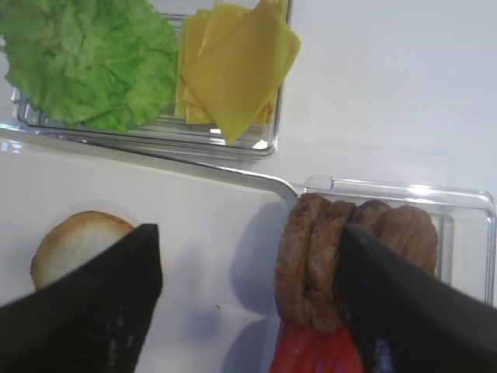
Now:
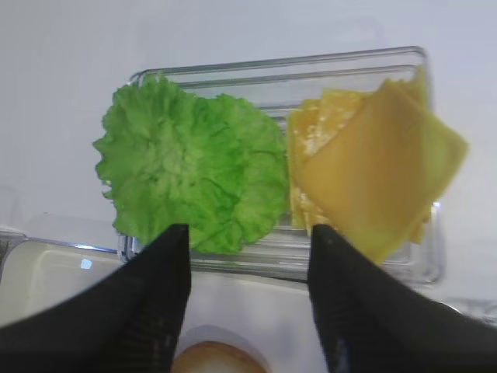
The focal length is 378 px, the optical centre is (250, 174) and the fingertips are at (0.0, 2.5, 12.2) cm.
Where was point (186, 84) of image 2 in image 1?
out of view
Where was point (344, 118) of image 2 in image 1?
[227, 28]
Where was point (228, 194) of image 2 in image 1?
[121, 82]
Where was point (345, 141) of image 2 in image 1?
[225, 46]
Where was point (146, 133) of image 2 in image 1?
[46, 9]
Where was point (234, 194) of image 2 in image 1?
[127, 82]
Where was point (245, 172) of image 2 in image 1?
[139, 66]
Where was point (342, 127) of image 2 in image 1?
[224, 35]
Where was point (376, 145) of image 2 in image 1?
[246, 50]
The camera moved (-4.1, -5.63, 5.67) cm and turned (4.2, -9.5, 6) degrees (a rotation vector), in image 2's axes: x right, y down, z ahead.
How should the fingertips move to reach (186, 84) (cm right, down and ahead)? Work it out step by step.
Same point in image 1: out of view, so can't triangulate
Depth by eye ≈ 27.2 cm
Right of the camera = (x - centre x) * depth / focal length = (186 - 250) * 27.2 / 378 = -4.6 cm
Down from the camera = (y - centre y) * depth / focal length = (84 - 174) * 27.2 / 378 = -6.5 cm
Offset = (right, down, depth) - fingertips = (-4.6, -6.5, 27.2) - (0.0, 2.5, 12.2) = (-4.6, -9.0, 15.0) cm
Would the fingertips close on that exact spot? no
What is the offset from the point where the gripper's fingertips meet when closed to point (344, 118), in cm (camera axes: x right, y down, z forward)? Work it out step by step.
Same point in image 1: (227, 28)
Lens distortion: small
With the camera's turn undone = (227, 28) rotated by (-4.2, 9.5, -6) degrees = (276, 59)
Shift in x = 276 - 344 = -68 px
Pixels from centre = 276 - 250 = 26 px
Depth = (focal length * move right - pixels from centre * move ahead) / shift = (378 * (-4.1) - 26 * 5.67) / (-68) = (-1549.8 - 147.42) / (-68) = -1697.22 / (-68) = 25.0 cm
Right of the camera = (x - centre x) * depth / focal length = (344 - 250) * 25.0 / 378 = 6.2 cm
Down from the camera = (y - centre y) * depth / focal length = (118 - 174) * 25.0 / 378 = -3.7 cm
Offset = (right, down, depth) - fingertips = (6.2, -3.7, 25.0) - (0.0, 2.5, 12.2) = (6.2, -6.2, 12.8) cm
Would the fingertips close on that exact spot? no
